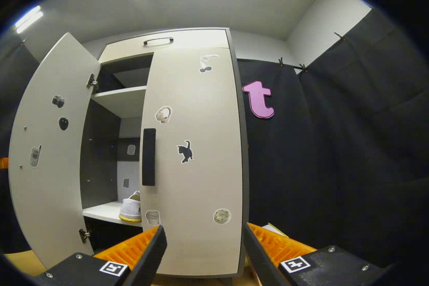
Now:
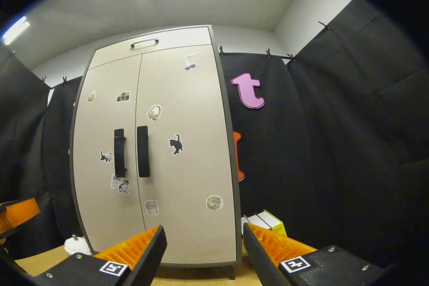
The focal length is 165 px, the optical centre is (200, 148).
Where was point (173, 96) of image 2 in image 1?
[186, 99]
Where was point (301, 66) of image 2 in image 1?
[313, 77]
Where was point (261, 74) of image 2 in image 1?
[272, 83]
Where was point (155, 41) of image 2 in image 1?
[170, 40]
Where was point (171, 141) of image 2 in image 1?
[180, 148]
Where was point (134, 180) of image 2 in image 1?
[136, 188]
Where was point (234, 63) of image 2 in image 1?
[245, 70]
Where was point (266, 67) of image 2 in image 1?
[277, 76]
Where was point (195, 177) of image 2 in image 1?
[203, 188]
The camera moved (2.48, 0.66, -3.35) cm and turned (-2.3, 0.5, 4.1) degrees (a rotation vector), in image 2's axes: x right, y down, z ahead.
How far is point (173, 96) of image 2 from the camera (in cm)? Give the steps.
Match in image 1: (186, 99)
Lens distortion: too large to triangulate
Estimated depth ≈ 45.0 cm
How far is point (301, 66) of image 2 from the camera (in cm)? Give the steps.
Match in image 1: (313, 77)
Lens distortion: too large to triangulate
Estimated depth ≈ 88.0 cm
